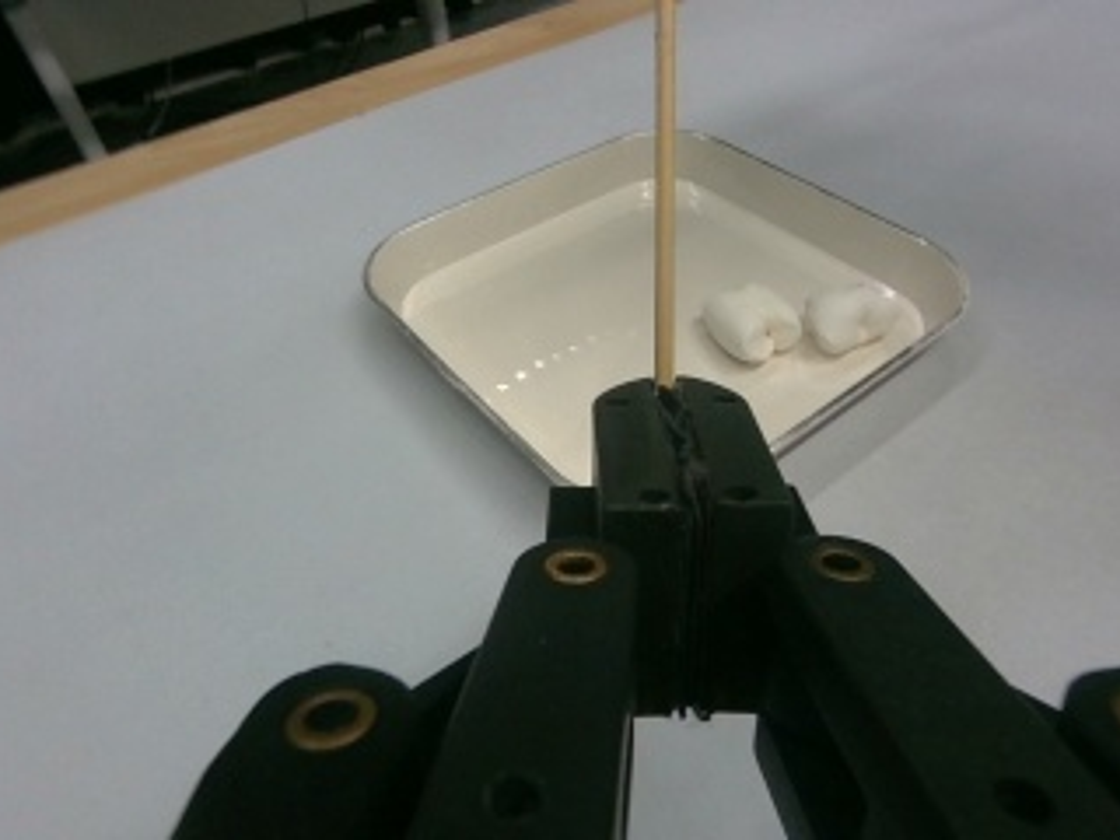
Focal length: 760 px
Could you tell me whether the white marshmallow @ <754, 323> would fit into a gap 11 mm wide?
no
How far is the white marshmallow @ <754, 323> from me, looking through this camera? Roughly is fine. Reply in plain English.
Roughly 232 mm.
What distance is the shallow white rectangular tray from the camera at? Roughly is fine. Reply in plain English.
It's 269 mm away.
